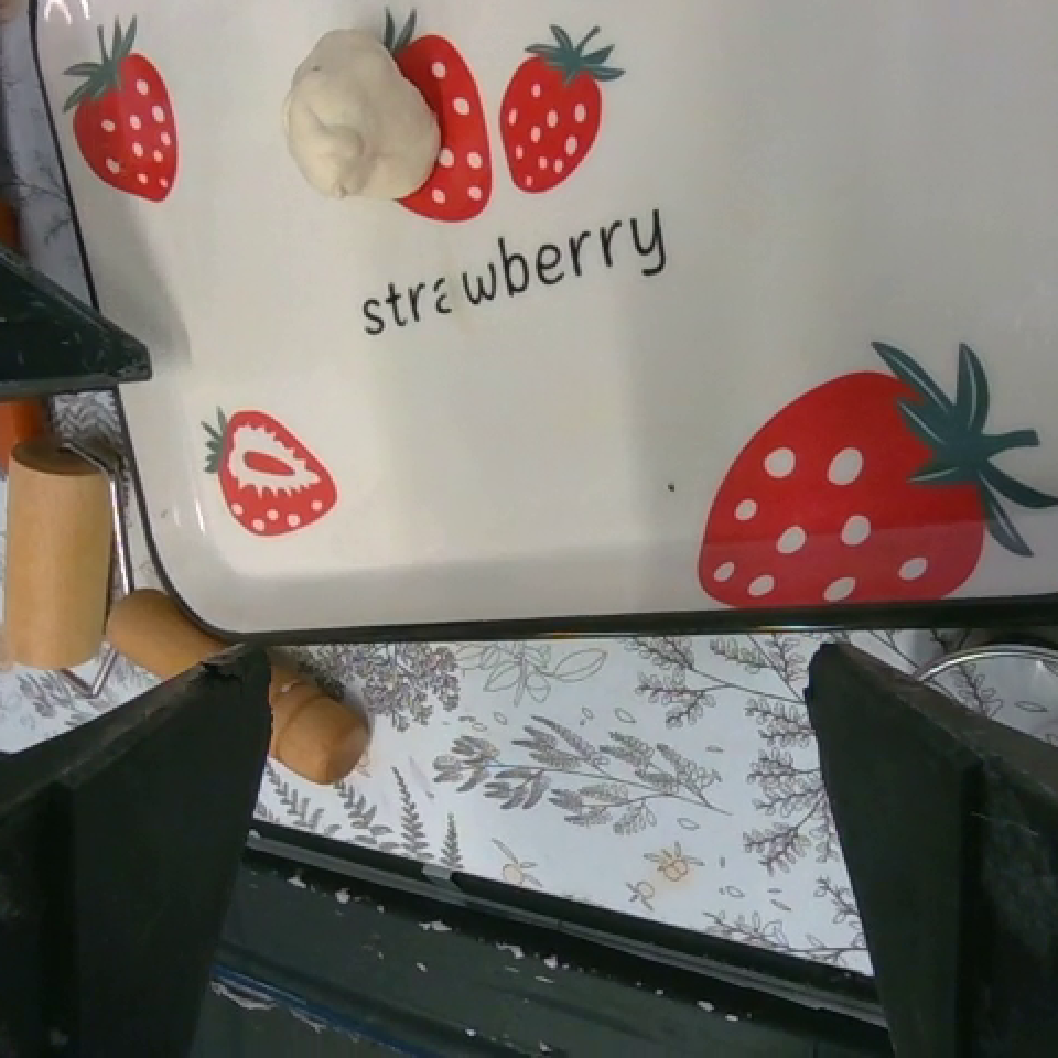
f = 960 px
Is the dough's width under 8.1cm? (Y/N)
Y
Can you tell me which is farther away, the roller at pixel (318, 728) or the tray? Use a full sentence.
Of the two, the roller at pixel (318, 728) and the tray, the farther is the roller.
